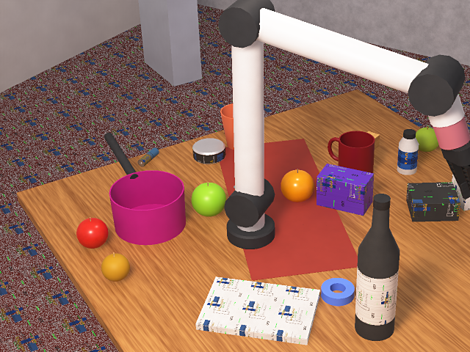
Operator: Which would the camera see as farther away: the spot at column 397, row 74 or the bottle near column 407, row 153? Tell me briefly.
Robot: The bottle near column 407, row 153 is more distant.
Operator: The spot at column 345, row 38 or the box near column 344, row 189: which one is farther away from the camera? Tell me briefly.
Robot: The box near column 344, row 189 is farther.
Operator: Which lies at the greater depth: the spot at column 314, row 93 or the spot at column 339, row 188? Tell me briefly.
Robot: the spot at column 314, row 93
Operator: Can you tell how far the spot at column 437, row 7 is from the camera in feet? Tell me briefly.
Robot: It's about 14.2ft away.
Operator: How far off is the spot at column 268, row 48 from whoever took this picture in feet? Tell me briefly.
Robot: The camera is 15.2ft from the spot at column 268, row 48.
Operator: Is the spot at column 447, row 215 less than 20ft from the camera?
Robot: Yes.
Operator: Estimate the real-world distance between the bottle near column 407, row 153 and the spot at column 314, row 93. Report lengths in feet. Tell me briefly.
Robot: Approximately 6.7ft.
